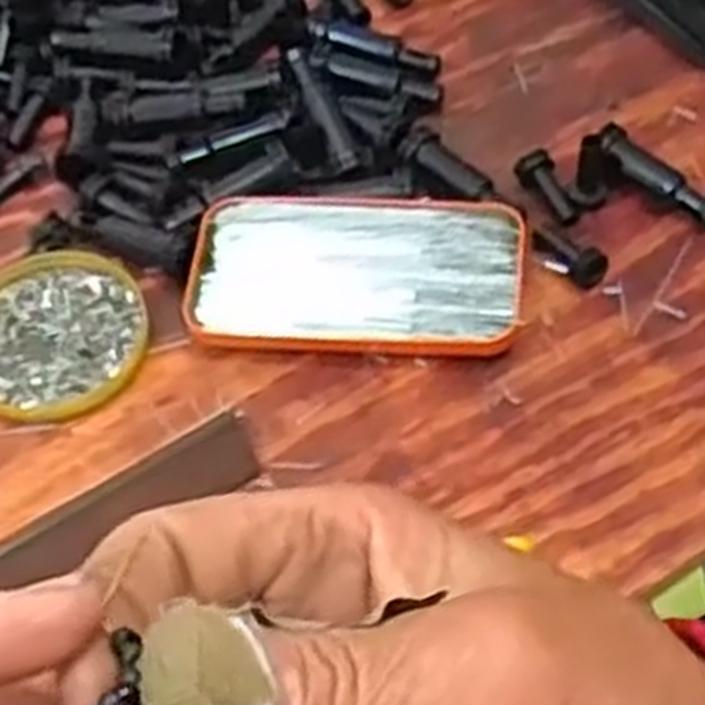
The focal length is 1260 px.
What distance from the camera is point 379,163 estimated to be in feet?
1.959

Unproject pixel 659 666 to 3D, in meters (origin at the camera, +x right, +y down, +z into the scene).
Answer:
(0.055, 0.056, 0.219)

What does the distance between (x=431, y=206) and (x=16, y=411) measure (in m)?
0.204

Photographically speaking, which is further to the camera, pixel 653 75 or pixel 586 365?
pixel 653 75

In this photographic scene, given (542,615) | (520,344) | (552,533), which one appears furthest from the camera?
(520,344)

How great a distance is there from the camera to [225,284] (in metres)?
0.572

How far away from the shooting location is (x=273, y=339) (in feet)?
1.833

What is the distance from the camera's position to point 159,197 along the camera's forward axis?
1.989ft

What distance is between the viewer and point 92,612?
18.4 cm

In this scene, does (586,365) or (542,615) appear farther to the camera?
(586,365)

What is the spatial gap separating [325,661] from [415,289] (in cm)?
36.8

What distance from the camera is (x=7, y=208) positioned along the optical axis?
626 mm

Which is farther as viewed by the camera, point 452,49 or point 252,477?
point 452,49

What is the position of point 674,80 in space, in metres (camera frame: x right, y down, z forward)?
(0.161, -0.136, 0.634)

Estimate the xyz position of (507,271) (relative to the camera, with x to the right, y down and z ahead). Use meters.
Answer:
(0.068, -0.035, 0.553)

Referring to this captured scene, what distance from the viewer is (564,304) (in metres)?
0.561

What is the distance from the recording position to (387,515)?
234mm

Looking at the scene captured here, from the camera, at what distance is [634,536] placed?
0.490 metres

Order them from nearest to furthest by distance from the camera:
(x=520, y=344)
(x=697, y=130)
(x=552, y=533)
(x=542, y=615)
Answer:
(x=542, y=615) → (x=552, y=533) → (x=520, y=344) → (x=697, y=130)

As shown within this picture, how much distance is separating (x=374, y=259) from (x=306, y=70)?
0.341 feet

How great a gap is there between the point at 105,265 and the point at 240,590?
0.387 m

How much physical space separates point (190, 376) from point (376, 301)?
0.286 feet

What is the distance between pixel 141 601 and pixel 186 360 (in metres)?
0.359
